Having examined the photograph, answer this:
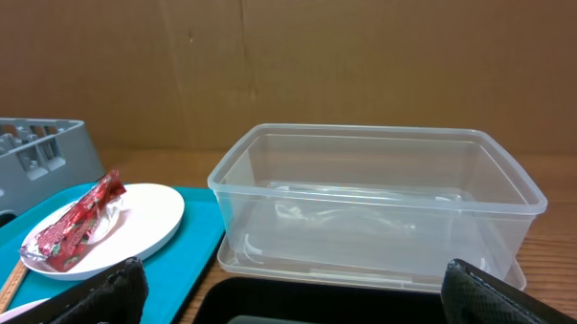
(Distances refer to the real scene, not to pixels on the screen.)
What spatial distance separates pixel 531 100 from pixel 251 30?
509 millimetres

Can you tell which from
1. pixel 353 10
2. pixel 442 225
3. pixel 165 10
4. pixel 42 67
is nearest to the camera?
pixel 442 225

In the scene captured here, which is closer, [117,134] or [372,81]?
[372,81]

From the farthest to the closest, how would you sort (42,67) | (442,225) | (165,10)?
(42,67) → (165,10) → (442,225)

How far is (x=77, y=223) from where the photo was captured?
359 millimetres

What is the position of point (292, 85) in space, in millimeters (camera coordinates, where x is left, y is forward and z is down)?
(-7, 581, -143)

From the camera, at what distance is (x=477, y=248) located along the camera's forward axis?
293mm

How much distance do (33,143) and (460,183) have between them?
0.625 m

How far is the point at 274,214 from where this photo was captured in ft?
1.044

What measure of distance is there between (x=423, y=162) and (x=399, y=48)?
215 mm

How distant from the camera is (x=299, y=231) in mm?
331

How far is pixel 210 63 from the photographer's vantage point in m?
0.584

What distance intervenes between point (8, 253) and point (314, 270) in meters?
0.381

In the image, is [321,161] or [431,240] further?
[321,161]

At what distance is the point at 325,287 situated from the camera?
0.267 meters

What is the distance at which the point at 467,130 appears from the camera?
411mm

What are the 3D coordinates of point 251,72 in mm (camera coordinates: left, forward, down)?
(70, 581, -168)

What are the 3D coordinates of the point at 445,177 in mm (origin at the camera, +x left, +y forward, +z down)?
(-225, 441, 22)

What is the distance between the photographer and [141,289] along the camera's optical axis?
0.093 meters

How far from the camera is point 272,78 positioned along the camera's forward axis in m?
0.581

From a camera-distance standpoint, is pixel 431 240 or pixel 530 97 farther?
pixel 530 97

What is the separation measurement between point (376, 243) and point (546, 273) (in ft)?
0.602

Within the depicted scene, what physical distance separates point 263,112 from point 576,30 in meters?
0.531
